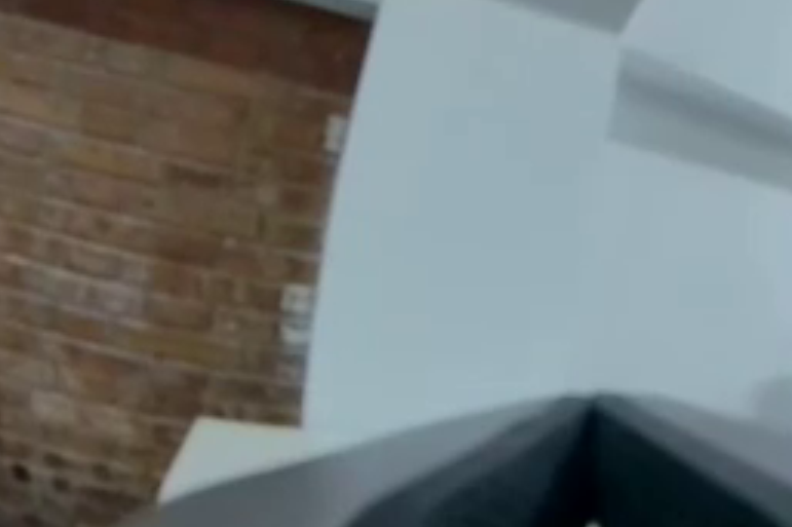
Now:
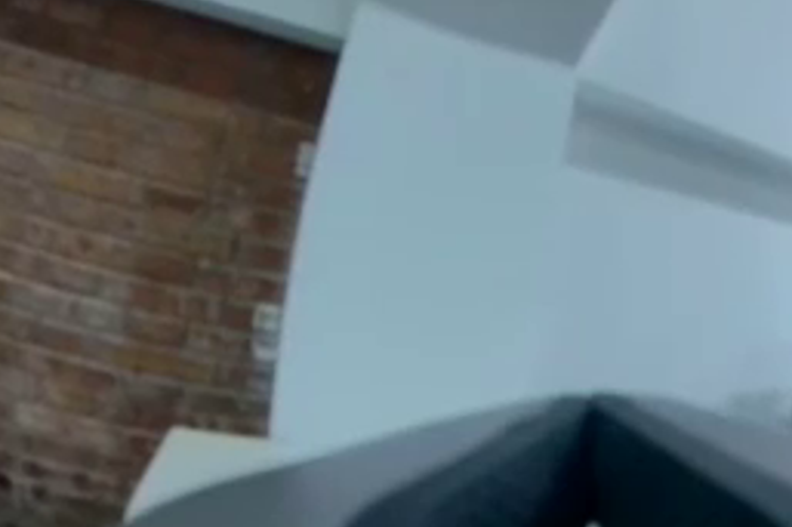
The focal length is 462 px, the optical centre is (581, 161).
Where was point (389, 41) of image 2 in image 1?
[426, 7]
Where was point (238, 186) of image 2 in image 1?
[265, 161]
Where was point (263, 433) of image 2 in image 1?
[294, 420]
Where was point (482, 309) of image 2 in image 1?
[524, 290]
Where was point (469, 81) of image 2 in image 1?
[511, 49]
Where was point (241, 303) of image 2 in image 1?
[269, 284]
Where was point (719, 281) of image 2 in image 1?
[758, 263]
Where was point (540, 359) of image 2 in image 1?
[578, 341]
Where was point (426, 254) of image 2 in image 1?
[467, 232]
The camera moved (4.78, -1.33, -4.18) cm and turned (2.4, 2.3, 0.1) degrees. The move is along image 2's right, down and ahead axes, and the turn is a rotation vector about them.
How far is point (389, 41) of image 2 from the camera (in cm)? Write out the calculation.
Match in image 1: (426, 7)
Lens distortion: too large to triangulate
Estimated depth: about 69.5 cm
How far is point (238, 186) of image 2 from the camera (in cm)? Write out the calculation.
Match in image 1: (265, 161)
Lens distortion: too large to triangulate
Estimated depth: about 71.6 cm
